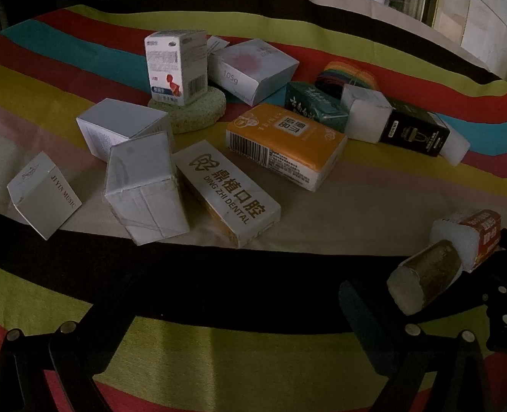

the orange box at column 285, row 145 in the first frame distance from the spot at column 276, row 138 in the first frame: 0.3 inches
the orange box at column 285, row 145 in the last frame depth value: 5.1 inches
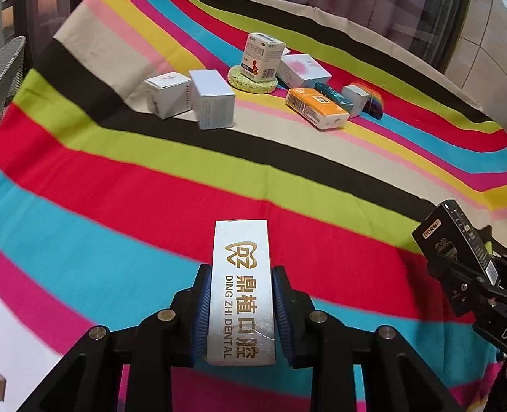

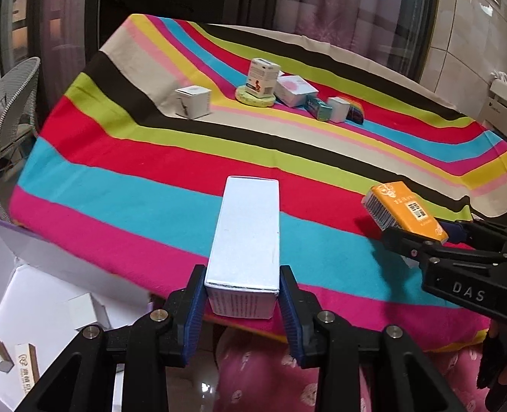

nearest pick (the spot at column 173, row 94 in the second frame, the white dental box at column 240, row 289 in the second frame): the white dental box at column 240, row 289 in the second frame
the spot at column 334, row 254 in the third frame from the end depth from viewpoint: 4.5 inches
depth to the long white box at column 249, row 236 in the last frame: 4.8 inches
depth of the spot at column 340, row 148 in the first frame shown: 5.5 inches
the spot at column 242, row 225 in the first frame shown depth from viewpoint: 4.2 inches
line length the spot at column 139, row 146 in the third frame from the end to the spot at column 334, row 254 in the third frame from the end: 4.3 inches
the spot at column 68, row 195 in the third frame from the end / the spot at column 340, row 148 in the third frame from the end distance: 6.9 inches
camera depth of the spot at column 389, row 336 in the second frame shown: 2.4 inches
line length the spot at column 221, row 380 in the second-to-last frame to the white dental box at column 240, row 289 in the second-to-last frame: 2.2 inches
